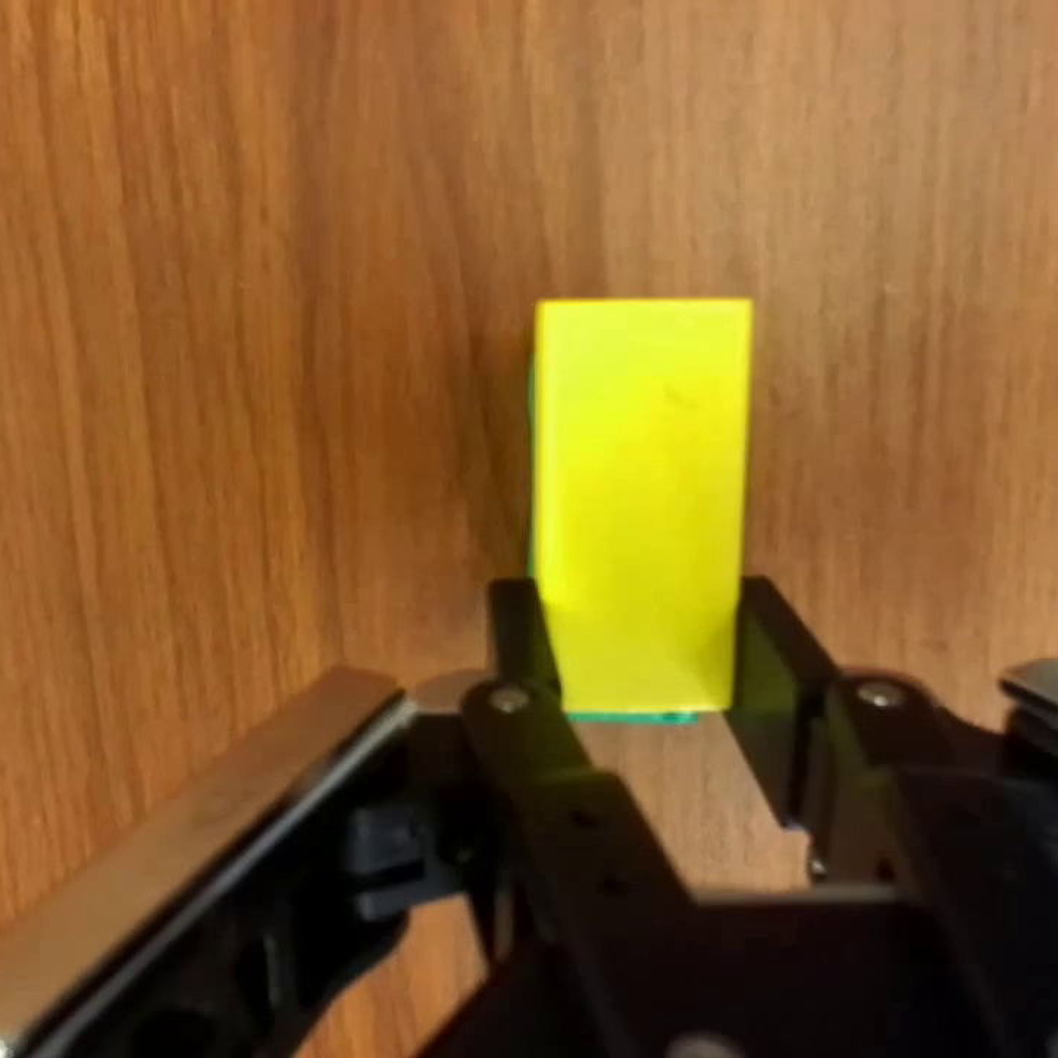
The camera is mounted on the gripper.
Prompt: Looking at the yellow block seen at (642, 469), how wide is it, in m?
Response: 0.030 meters

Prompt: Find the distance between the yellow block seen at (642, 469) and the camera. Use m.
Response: 0.151 meters

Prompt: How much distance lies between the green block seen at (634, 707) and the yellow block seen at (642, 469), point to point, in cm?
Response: 3.5 centimeters

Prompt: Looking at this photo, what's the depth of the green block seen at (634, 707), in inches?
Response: 6.2 inches

